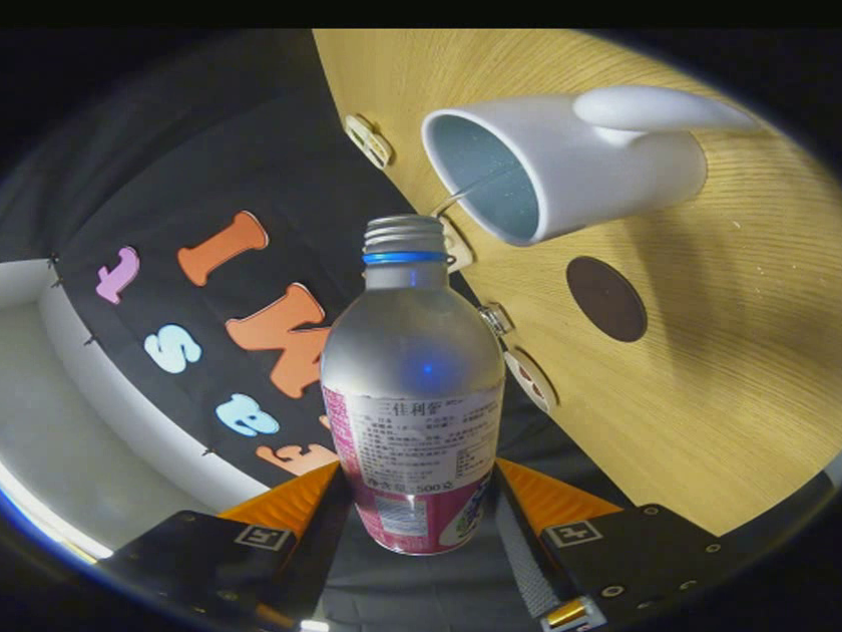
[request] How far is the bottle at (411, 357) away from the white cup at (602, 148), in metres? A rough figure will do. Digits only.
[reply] 0.09
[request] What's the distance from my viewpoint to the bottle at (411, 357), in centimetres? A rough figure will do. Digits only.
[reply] 9
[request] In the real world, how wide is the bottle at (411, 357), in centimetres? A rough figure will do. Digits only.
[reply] 6
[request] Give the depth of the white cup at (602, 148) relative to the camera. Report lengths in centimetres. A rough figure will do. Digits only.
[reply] 6
